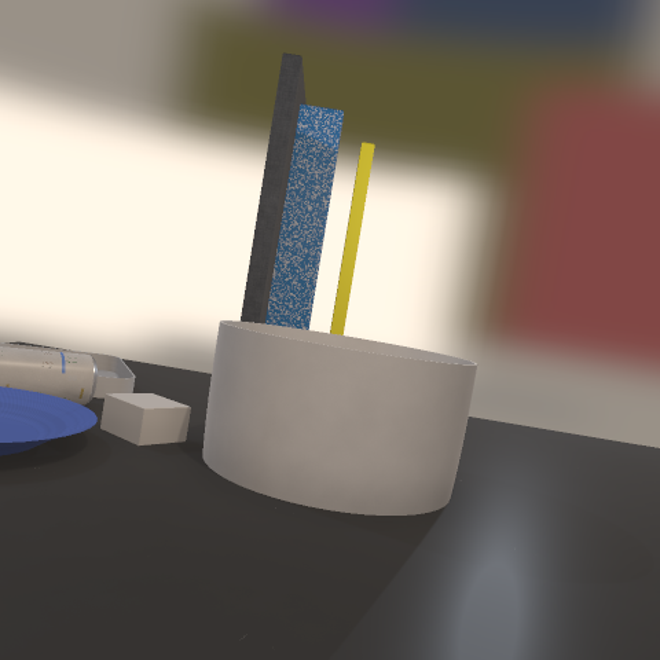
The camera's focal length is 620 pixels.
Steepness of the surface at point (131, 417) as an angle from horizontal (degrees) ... 90
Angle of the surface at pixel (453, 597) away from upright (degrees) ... 90
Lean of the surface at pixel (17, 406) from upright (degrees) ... 66
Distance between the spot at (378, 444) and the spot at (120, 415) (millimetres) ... 242
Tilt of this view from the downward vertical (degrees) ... 88
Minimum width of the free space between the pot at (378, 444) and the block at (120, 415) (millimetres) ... 20
